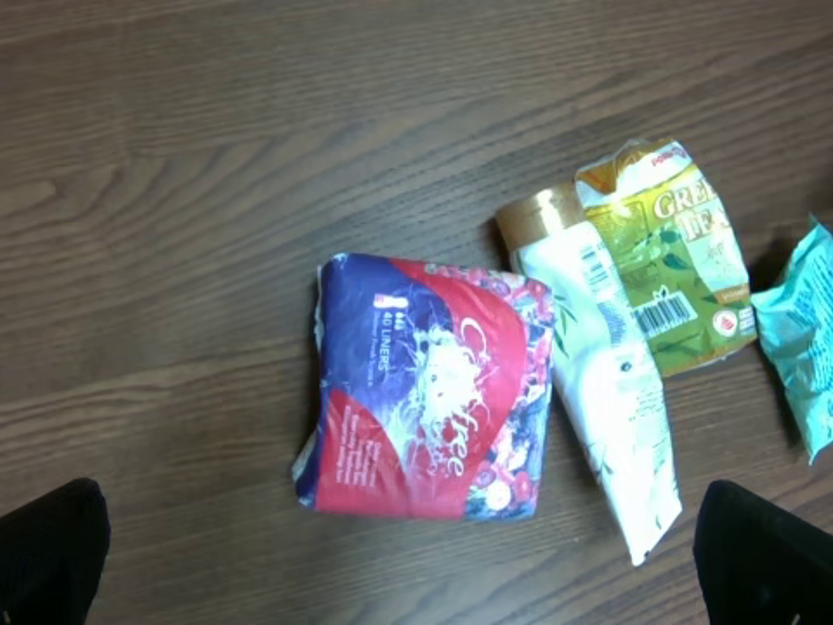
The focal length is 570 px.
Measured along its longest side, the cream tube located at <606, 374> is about 8.1 inches.
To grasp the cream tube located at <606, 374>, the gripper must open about 2.1 inches.
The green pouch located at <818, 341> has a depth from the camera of 12.9 inches.
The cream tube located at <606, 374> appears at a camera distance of 12.2 inches.
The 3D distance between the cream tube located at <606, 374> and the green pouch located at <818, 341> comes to 5.2 inches.
